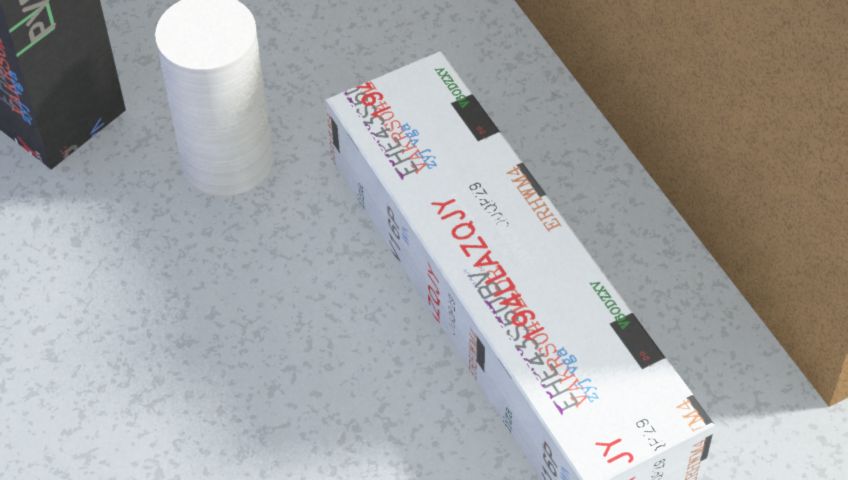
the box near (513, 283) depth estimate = 595 mm
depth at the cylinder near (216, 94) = 616 mm
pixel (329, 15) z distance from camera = 714 mm
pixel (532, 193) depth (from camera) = 616 mm
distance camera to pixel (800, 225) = 573 mm
